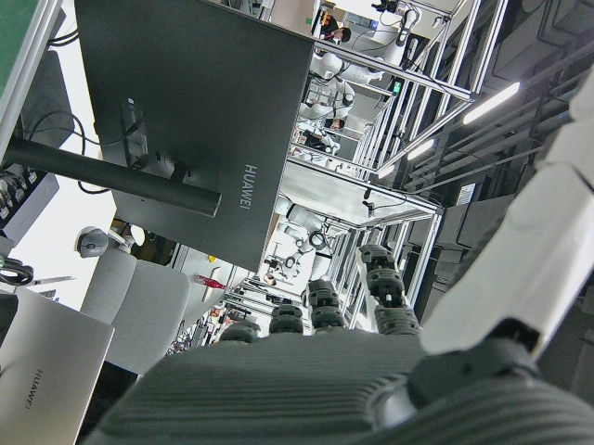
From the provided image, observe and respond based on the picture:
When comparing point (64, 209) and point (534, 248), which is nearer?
point (534, 248)

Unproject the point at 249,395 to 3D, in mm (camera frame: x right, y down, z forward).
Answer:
(-11, 37, 93)

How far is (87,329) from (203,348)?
2.512ft

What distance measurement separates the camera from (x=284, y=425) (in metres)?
0.085

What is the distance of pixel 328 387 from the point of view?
0.312ft

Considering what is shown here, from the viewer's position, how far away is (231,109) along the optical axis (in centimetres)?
59.8

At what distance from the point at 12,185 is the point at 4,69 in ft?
1.779

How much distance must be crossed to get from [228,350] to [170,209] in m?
0.762

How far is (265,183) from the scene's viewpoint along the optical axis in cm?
69.3

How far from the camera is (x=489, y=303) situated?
80 mm

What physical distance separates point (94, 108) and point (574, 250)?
0.735 meters

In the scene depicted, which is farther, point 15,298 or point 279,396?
point 15,298

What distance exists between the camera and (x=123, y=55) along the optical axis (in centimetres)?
58.4

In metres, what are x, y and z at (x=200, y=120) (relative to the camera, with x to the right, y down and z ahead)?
(-0.143, -0.153, 0.628)

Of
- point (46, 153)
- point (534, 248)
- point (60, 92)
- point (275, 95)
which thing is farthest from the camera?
point (60, 92)

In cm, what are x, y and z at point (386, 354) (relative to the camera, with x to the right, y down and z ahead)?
(2.3, 3.3, 11.1)

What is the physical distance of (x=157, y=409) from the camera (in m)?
0.089

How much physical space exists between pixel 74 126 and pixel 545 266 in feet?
2.898

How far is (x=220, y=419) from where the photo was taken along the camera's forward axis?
8.8 centimetres

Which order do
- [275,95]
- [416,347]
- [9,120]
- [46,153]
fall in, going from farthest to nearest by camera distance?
[46,153], [275,95], [9,120], [416,347]

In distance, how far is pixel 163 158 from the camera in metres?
0.714

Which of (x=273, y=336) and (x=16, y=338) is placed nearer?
(x=273, y=336)
